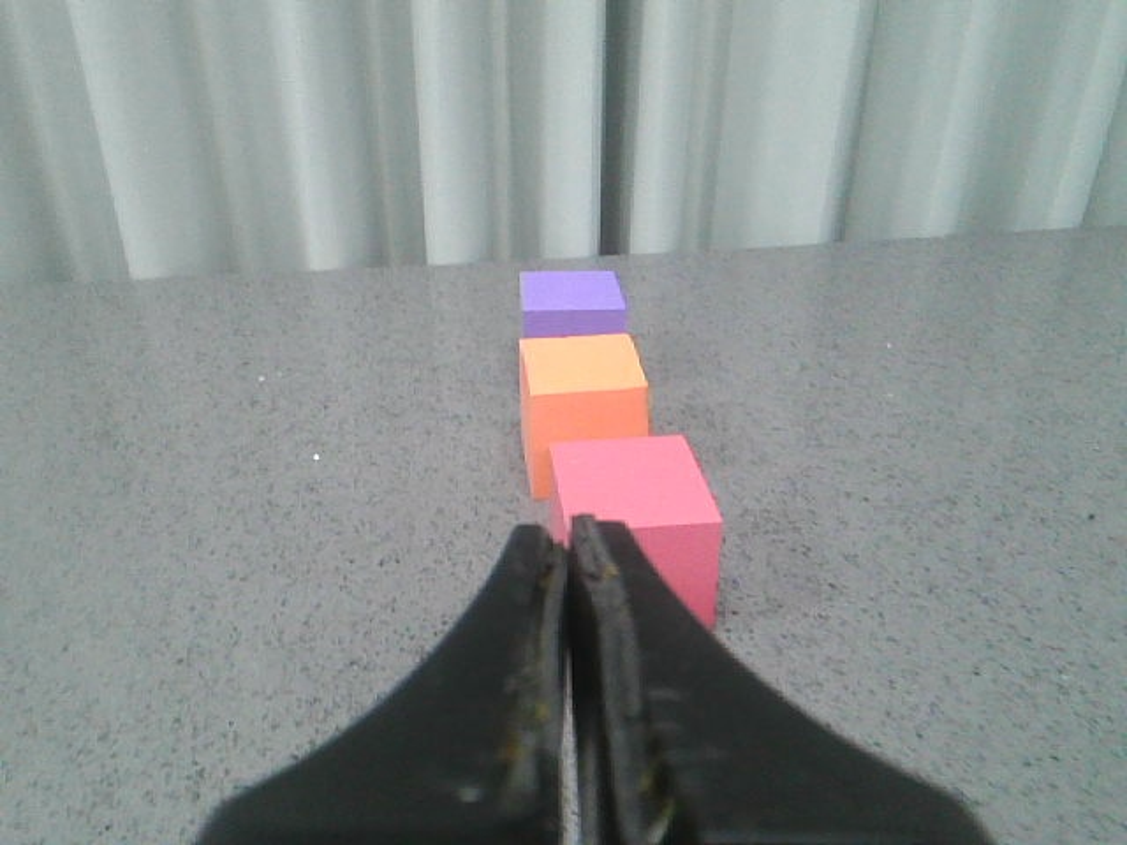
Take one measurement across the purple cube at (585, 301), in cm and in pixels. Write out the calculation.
Physical size ≈ 6.0 cm
Endpoints: (522, 304), (624, 300)
Size in the image = √((624 − 522)² + (304 − 300)²) = 102 px
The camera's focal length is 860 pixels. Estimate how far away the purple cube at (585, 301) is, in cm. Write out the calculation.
Distance from the camera = focal length × physical size / size in the image = 860 × 6.0 / 102 = 50.6 cm
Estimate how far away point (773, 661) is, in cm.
34.5
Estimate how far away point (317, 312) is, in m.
0.64
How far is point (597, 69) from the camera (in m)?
0.67
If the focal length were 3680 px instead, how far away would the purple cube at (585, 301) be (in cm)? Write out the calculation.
Distance from the camera = focal length × physical size / size in the image = 3680 × 6.0 / 102 = 216.5 cm
